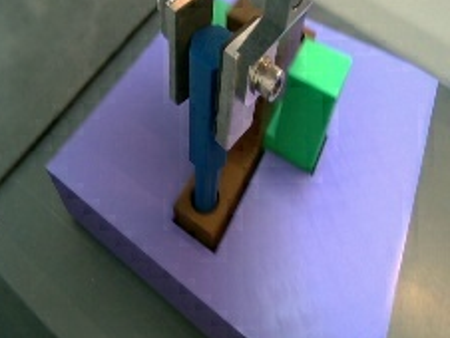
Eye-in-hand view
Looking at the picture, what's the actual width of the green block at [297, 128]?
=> 2.8 centimeters wide.
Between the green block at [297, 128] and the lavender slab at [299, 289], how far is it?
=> Straight line: 7.6 centimeters.
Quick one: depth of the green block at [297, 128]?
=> It's 20.3 centimeters away.
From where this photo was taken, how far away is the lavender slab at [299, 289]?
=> That's 18.2 centimeters.
